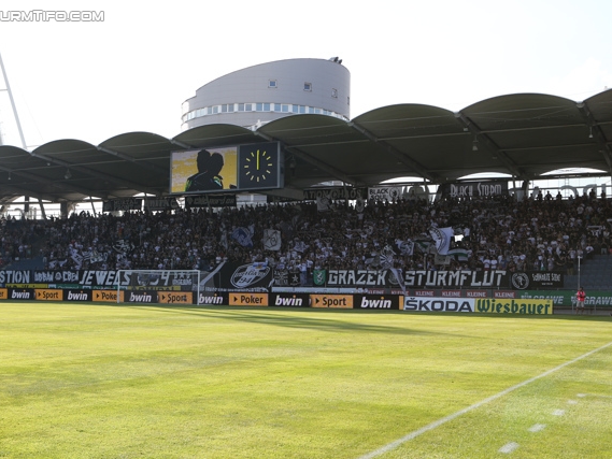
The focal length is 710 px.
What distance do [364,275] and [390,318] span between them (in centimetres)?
1447

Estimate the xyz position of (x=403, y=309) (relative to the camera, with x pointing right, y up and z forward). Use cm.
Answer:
(558, -454, 4077)

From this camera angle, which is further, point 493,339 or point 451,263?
point 451,263

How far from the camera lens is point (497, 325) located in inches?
1069

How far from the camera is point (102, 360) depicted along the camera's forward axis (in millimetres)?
13305

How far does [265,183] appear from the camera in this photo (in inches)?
1868

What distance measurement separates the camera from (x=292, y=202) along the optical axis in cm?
5837

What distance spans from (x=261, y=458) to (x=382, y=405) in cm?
296

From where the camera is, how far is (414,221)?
50.5 meters

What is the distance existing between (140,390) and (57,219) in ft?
201

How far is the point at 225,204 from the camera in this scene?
57.6 m

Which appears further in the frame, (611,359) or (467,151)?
(467,151)

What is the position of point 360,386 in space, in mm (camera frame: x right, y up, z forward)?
(816, -2335, 10624)

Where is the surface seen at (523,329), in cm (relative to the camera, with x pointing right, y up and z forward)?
(747, -344, 2461)

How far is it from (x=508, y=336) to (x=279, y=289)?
27.2 metres

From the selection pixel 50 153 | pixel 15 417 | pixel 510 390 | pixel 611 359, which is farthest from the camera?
pixel 50 153

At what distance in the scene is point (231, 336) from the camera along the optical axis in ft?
62.7

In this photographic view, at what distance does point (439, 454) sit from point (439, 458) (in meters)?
0.16

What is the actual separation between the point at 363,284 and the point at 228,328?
23.0 m

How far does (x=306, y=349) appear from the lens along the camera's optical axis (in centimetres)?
1596

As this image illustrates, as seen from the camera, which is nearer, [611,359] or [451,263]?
[611,359]

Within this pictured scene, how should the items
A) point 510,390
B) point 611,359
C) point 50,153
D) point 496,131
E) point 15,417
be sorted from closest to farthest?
point 15,417 → point 510,390 → point 611,359 → point 496,131 → point 50,153

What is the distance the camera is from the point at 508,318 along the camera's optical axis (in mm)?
32546
